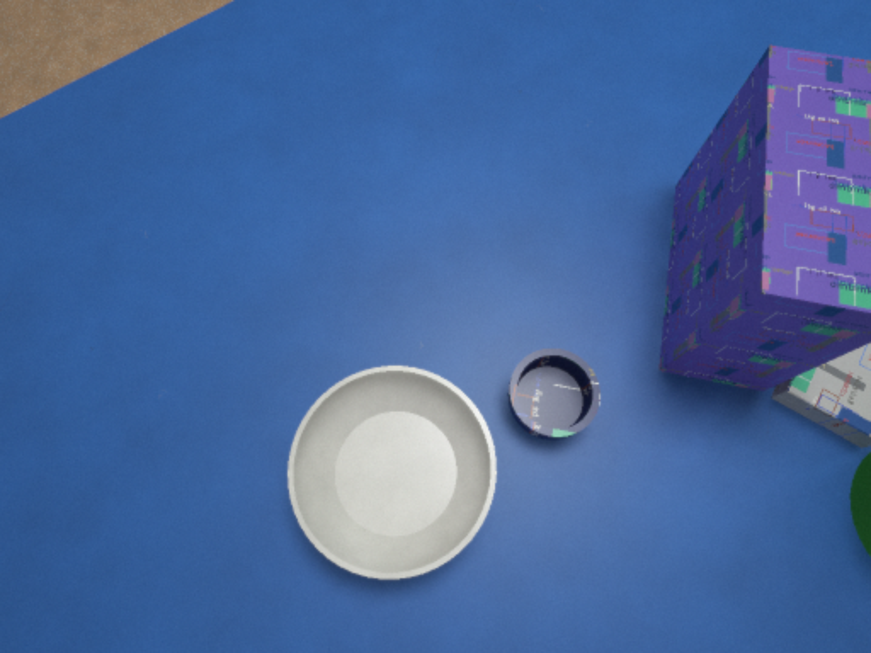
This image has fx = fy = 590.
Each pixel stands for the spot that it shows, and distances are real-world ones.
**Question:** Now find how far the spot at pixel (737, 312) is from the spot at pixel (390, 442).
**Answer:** About 21.5 cm

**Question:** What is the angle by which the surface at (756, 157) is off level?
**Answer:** About 90 deg

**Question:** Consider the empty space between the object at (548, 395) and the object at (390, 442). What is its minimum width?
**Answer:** About 2.4 cm

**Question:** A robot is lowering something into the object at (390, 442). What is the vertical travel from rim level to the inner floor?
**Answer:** About 3.1 cm

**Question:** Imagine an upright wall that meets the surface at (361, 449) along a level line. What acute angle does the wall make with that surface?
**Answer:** About 90 deg

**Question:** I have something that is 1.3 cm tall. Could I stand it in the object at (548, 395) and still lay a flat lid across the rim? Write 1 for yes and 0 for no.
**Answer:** 1

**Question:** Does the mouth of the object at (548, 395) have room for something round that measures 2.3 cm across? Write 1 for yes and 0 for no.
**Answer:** 1

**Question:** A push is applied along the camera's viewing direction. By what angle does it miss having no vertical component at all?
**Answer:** About 70 deg

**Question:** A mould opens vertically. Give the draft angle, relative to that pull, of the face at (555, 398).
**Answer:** About 90 deg

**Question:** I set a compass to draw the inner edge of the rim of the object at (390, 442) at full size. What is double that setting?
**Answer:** About 11.5 cm

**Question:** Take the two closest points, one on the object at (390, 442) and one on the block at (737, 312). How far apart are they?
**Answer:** About 13.0 cm

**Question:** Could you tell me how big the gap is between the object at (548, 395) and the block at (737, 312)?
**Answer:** About 5.1 cm

